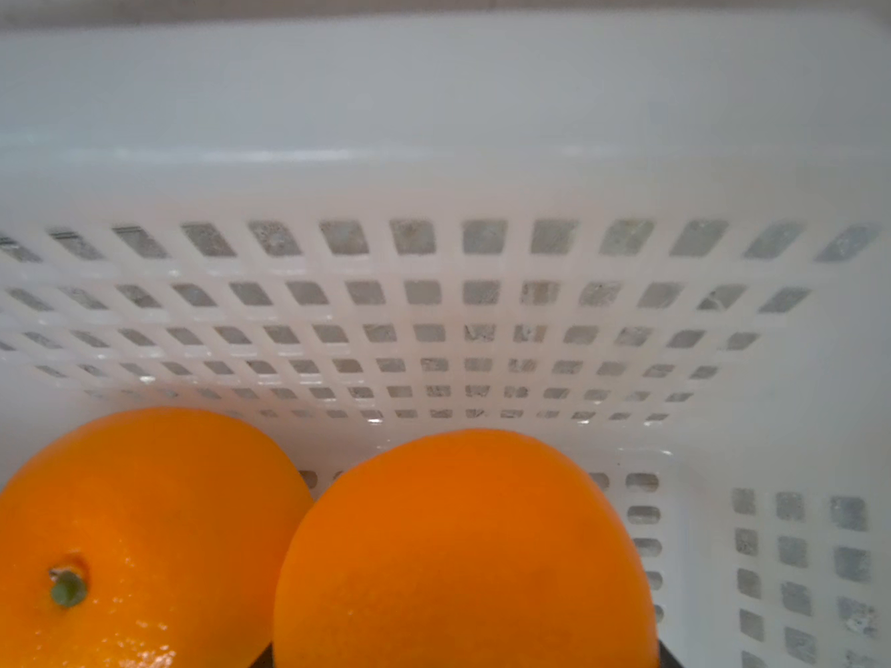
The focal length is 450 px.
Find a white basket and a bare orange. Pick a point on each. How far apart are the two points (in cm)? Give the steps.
White basket: pixel (458, 148), depth ≈ 5.2 cm
Bare orange: pixel (462, 564), depth ≈ 6.7 cm
Gap in the image plane ≈ 5.0 cm
Depth gap = 6.7 - 5.2 = 1.5 cm
Total distance = √(gap in the image plane² + depth gap²) = √(5.0² + 1.5²) = 5.2 cm
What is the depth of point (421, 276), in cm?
7.3
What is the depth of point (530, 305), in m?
0.079
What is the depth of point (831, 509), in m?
0.096
